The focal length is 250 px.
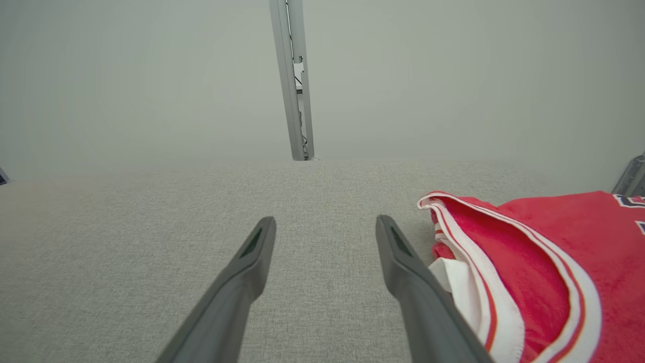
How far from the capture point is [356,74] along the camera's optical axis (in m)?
0.600

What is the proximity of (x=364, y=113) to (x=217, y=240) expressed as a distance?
525 mm

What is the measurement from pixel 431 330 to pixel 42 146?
110.7 centimetres

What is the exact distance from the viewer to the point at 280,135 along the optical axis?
687 mm

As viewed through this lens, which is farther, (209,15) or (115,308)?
(209,15)

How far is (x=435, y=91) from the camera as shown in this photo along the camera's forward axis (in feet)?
1.991

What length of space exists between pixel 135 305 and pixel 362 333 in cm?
17.9

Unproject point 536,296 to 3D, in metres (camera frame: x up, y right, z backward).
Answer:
(-0.055, 0.125, -0.140)

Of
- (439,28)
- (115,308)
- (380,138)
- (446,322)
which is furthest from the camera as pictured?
(380,138)

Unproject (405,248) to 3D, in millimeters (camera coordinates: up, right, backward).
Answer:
(-17, 30, -89)

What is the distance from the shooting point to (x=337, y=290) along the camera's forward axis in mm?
199

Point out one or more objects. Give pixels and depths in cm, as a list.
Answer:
- garment (534, 247): 15.9 cm

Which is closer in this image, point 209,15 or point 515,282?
point 515,282

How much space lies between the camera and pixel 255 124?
2.204 feet

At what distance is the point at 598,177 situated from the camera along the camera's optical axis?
2.281 feet

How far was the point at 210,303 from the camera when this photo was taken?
0.067 meters

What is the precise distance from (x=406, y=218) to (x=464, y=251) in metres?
0.105

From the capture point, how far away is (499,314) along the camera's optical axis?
13.0 centimetres
